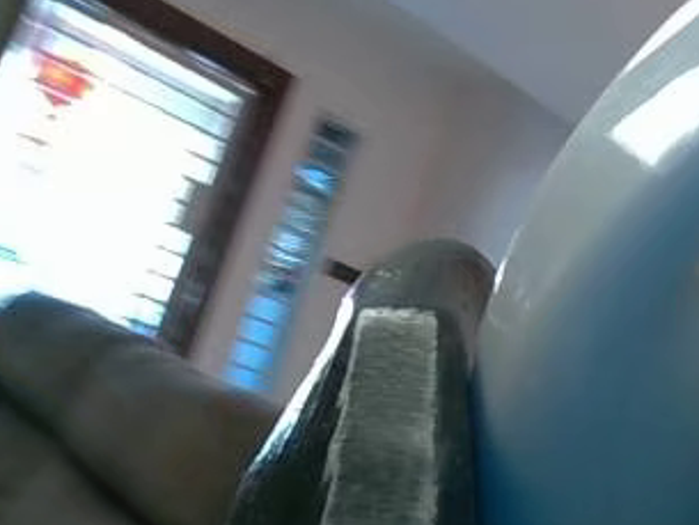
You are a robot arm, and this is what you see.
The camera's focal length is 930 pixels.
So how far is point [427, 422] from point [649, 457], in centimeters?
It comes to 1.5cm.
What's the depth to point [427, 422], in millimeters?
About 61mm.
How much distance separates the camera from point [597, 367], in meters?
0.060m or so.
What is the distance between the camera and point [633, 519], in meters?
Estimated at 0.062m.
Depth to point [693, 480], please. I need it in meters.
Roughly 0.062m.
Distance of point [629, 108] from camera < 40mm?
No.
